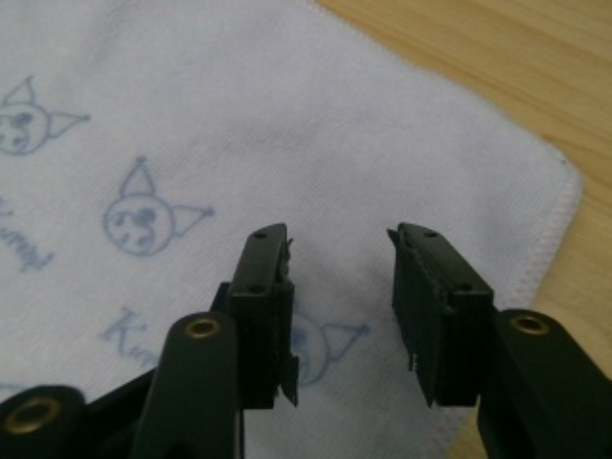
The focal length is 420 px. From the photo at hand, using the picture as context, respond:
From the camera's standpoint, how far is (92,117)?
0.143 meters

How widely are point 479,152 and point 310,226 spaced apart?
0.065 metres

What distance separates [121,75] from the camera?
0.149 m

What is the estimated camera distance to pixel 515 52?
154 mm

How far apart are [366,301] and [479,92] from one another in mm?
93

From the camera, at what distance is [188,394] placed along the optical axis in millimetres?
53

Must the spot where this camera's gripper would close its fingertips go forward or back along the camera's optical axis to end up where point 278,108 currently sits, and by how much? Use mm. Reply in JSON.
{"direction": "forward", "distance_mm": 29}

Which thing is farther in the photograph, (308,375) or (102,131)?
(102,131)

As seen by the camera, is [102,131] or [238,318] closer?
[238,318]

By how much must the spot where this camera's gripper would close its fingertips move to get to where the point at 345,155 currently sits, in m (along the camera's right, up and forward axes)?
(0.004, 0.030, 0.023)

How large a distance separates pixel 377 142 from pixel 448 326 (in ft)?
0.269

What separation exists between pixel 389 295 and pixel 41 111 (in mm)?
133

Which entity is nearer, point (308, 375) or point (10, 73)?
point (308, 375)

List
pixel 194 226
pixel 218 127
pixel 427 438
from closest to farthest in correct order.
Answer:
1. pixel 427 438
2. pixel 194 226
3. pixel 218 127

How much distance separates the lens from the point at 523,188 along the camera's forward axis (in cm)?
13.1

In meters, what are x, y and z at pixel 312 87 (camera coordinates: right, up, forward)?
(0.002, 0.050, 0.145)

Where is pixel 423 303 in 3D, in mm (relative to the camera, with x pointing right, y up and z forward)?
(22, -14, 77)

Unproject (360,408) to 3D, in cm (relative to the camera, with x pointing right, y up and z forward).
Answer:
(1.2, -3.9, 9.1)

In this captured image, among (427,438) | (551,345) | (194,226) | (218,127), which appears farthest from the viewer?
(218,127)

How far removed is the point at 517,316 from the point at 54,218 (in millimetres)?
125

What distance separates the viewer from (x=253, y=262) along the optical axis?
79 mm

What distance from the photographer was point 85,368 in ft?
0.307

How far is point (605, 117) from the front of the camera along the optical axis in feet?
0.473

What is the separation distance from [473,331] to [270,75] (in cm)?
11.4

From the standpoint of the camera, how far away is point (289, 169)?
13.3 cm

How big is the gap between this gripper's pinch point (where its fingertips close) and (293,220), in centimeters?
1.5

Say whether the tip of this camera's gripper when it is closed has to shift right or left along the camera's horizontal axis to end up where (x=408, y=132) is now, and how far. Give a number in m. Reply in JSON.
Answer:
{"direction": "right", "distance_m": 0.025}
